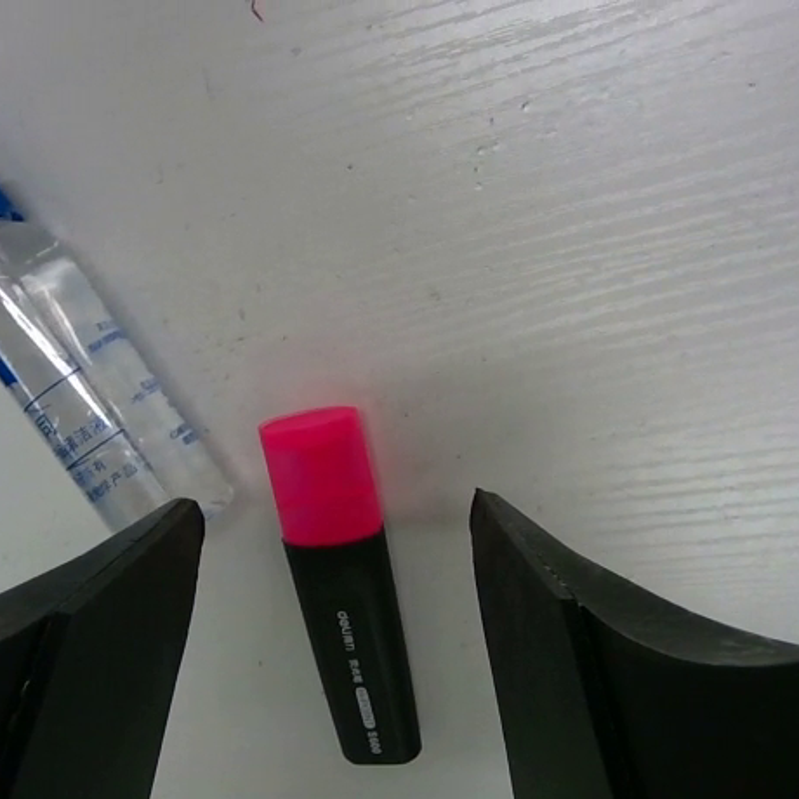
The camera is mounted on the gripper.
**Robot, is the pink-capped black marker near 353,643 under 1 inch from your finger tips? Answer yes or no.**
no

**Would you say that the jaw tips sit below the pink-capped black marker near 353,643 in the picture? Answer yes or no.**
no

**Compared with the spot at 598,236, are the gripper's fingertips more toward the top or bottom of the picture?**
bottom

